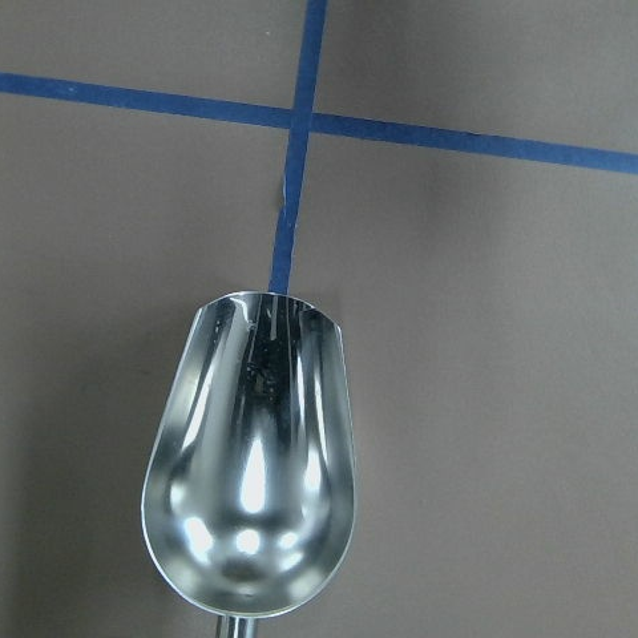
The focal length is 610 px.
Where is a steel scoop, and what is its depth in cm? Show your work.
Pixel: (249, 495)
Edges: (149, 464), (352, 464)
Size in the image = 352 − 149 = 203 px
True size ≈ 9.8 cm
Depth = focal length × true size / size in the image = 610 × 9.8 / 203 = 29.4 cm
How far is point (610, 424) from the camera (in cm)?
32.2
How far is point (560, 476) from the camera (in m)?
0.322
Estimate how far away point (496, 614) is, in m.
0.322
